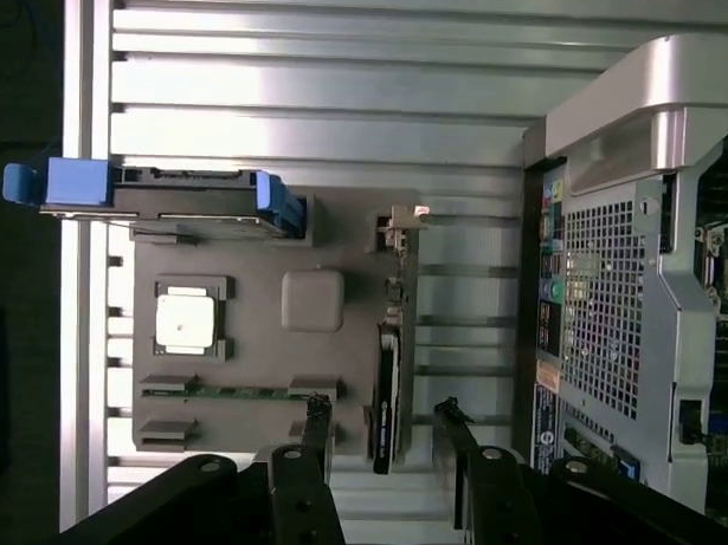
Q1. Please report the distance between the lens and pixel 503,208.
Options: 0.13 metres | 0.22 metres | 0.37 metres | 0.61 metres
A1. 0.37 metres

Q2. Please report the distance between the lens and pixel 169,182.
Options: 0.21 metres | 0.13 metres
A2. 0.21 metres

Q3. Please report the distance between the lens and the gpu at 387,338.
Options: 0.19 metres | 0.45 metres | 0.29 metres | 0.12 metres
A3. 0.29 metres

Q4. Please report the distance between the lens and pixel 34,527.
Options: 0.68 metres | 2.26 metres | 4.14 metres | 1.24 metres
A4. 1.24 metres

